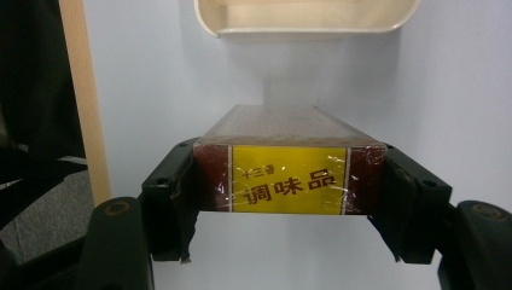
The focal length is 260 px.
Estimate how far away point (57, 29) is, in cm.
27.8
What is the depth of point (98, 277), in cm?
4.7
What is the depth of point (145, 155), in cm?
27.3
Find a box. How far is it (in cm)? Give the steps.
Pixel: (286, 161)
Endpoints: (194, 157), (383, 162)
Size in pixels = sqrt((383 - 194)^2 + (162 - 157)^2) = 189 px
True size ≈ 5.5 cm
Depth = focal length * true size / size in pixels = 260 * 5.5 / 189 = 7.6 cm
